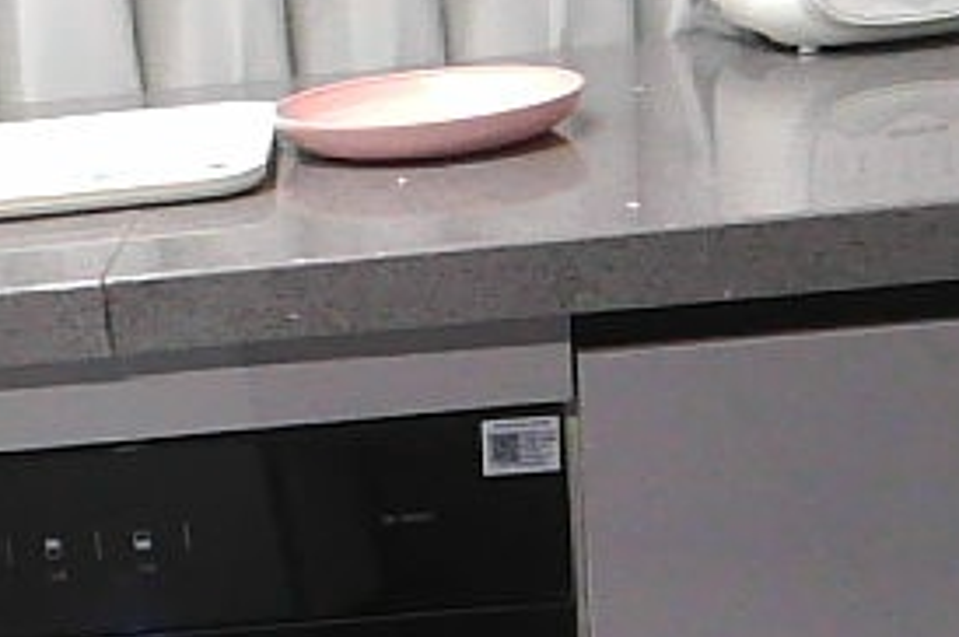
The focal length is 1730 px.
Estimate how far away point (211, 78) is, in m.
1.470
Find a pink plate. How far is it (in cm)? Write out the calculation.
Location: (334, 124)
Endpoints: (278, 127), (574, 100)
Size in the image = sqrt((574 - 278)^2 + (127 - 100)^2) = 297 px
Real size: about 18.2 cm
Distance = focal length * real size / size in the image = 1730 * 18.2 / 297 = 106.0 cm
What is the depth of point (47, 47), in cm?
145.6
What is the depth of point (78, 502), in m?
0.889
